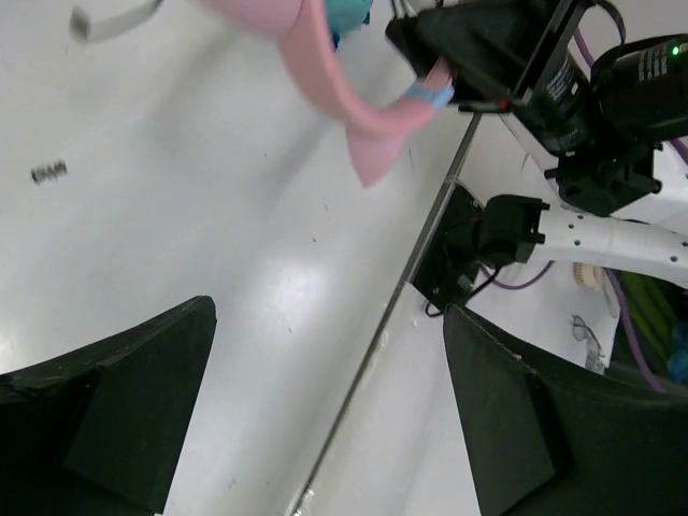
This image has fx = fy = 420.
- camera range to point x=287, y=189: 0.50 m
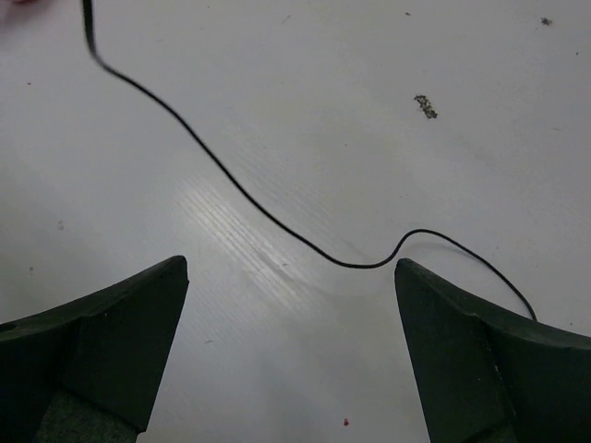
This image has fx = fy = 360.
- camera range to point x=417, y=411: 0.24 m
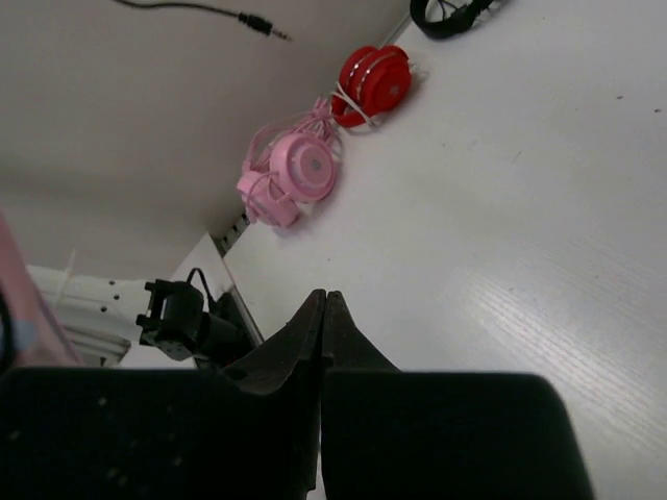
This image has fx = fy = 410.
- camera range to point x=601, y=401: 0.30 m
